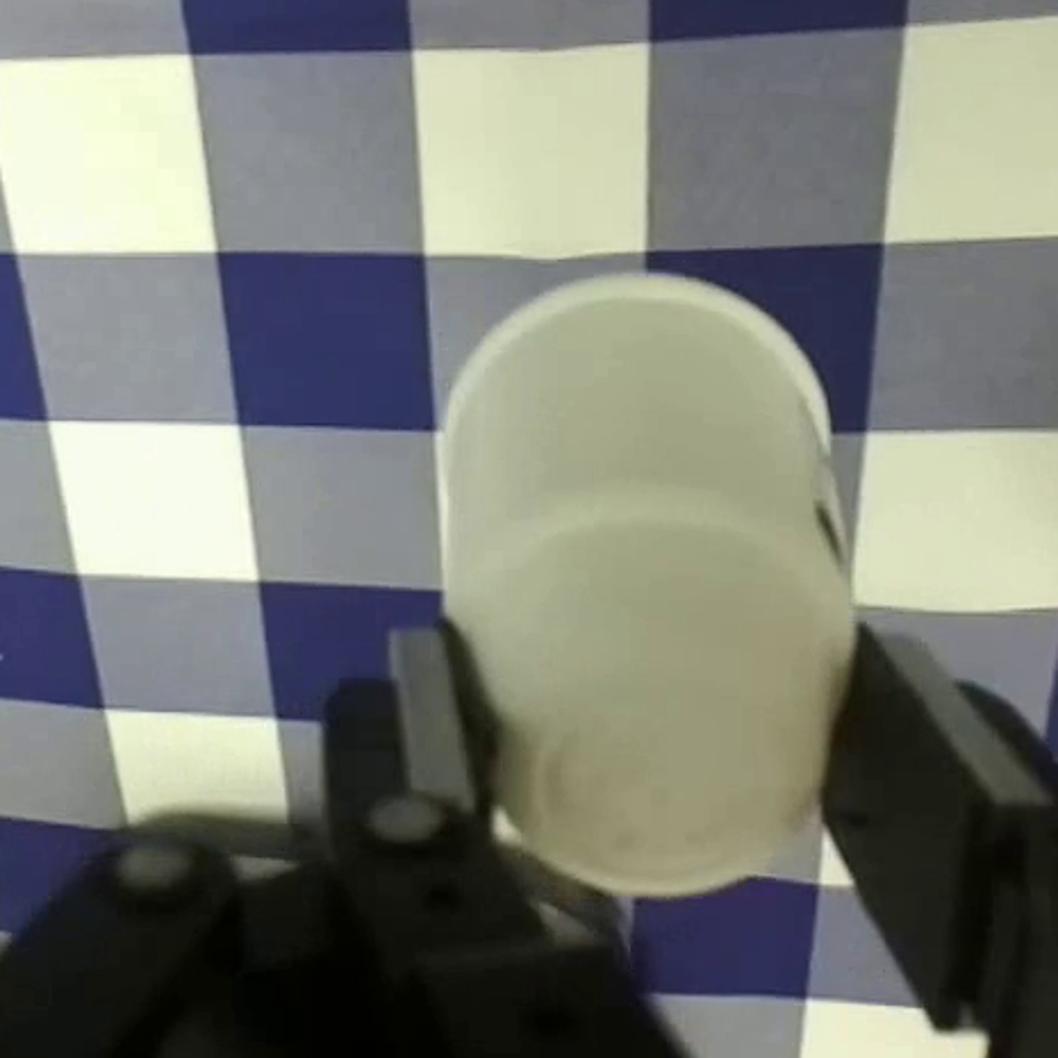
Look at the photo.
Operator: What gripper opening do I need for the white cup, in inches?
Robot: 1.5 inches or so.
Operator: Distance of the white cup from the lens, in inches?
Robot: It's about 5.9 inches away.
